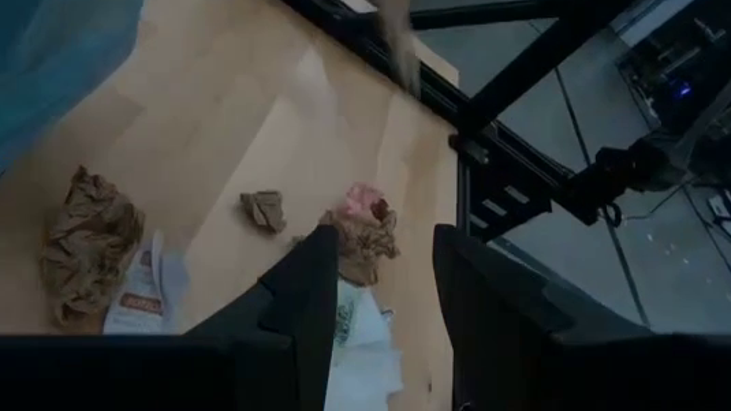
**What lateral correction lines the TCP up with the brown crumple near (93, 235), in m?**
0.164 meters to the left to line up with the brown crumple near (93, 235).

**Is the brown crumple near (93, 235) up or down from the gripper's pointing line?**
For pointing at the brown crumple near (93, 235), the required vertical shift in the gripper's frame is down.

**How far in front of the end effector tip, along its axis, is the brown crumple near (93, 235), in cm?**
I'd say 13.9 centimeters.

